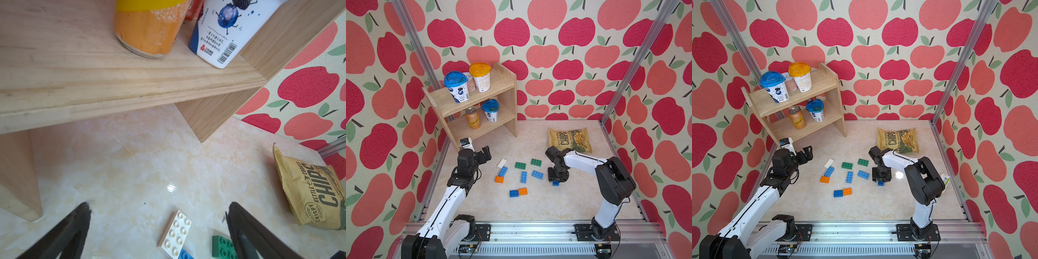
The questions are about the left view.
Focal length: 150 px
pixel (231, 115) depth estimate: 35.4 cm
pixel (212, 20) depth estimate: 17.8 cm
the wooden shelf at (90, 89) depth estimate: 9.6 cm
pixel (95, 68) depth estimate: 10.9 cm
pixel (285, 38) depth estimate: 25.4 cm
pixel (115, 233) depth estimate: 23.0 cm
